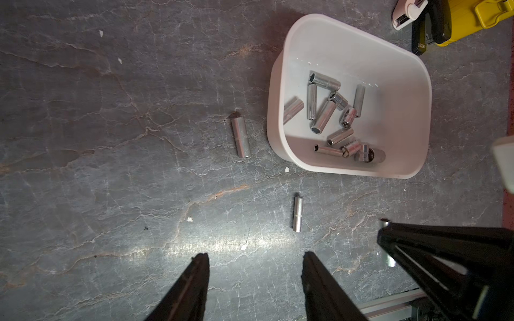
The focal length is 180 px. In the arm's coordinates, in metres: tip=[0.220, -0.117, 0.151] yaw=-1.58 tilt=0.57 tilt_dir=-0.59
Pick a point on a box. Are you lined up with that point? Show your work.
Box: pixel (396, 112)
Spot straight below the gripper: (217, 201)
Gap right in the image ~ 0.296 m
Gap up in the image ~ 0.123 m
Image right, in the arm's axes = (cos(yaw), sin(yaw)) = (cos(-1.58), sin(-1.58)) = (-0.009, -1.000)
Image up, in the arm's axes = (-sin(yaw), cos(yaw)) = (1.000, -0.009)
Move = gap right * image right + gap up * image up = 0.296 * (-0.009, -1.000) + 0.123 * (1.000, -0.009) = (0.120, -0.297) m
New position = tip + move = (0.220, -0.117) + (0.120, -0.297) = (0.340, -0.414) m
Distance to move = sqrt(0.120**2 + (-0.297)**2) = 0.320 m
Lined up (within 0.02 m)? 0.320 >= 0.02, so no
